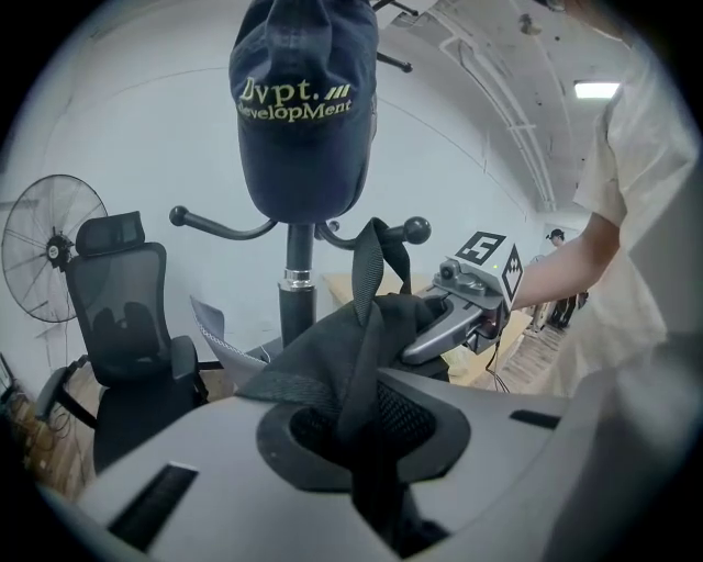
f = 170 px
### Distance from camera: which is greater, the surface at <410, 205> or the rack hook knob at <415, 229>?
the surface at <410, 205>

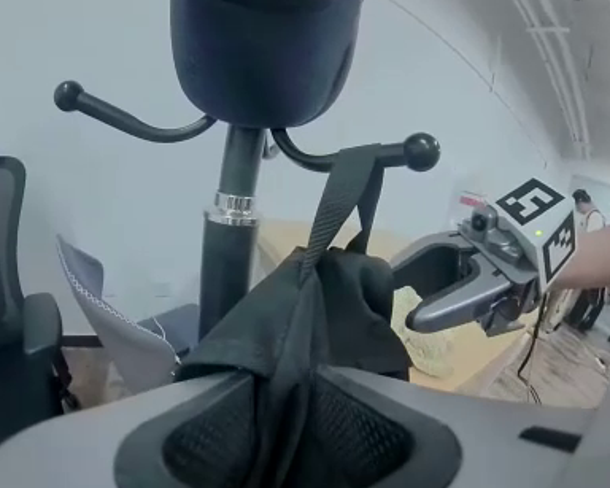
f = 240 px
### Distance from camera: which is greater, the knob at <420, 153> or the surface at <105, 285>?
the surface at <105, 285>

